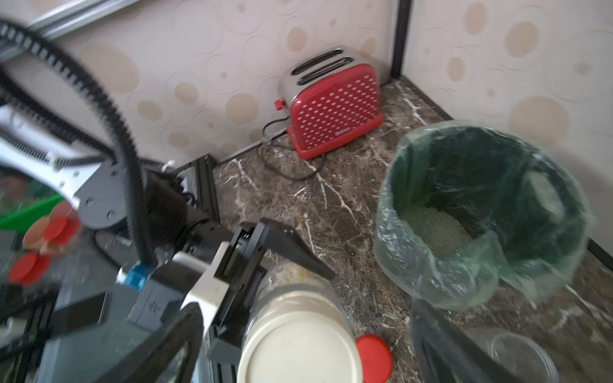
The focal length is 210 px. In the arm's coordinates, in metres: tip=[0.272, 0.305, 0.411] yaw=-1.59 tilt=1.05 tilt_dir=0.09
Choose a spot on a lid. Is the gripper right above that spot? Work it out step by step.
Lid: pixel (298, 347)
Where the gripper would land: (322, 321)
Error right in the image ≈ -0.017 m
Error up in the image ≈ -0.013 m
Image right, in the arm's axes = (cos(yaw), sin(yaw)) = (cos(-1.59), sin(-1.59)) = (-0.019, -1.000)
Image up, in the arm's axes = (-sin(yaw), cos(yaw)) = (1.000, -0.019)
Move = error right × image right + error up × image up = -0.017 × (-0.019, -1.000) + (-0.013) × (1.000, -0.019) = (-0.013, 0.017) m
Target = tip + move = (0.272, 0.305) + (-0.013, 0.017) = (0.259, 0.322) m
Length of the move = √((-0.013)² + 0.017²) = 0.021 m
Lined up (within 0.02 m)? 0.021 ≥ 0.02, so no
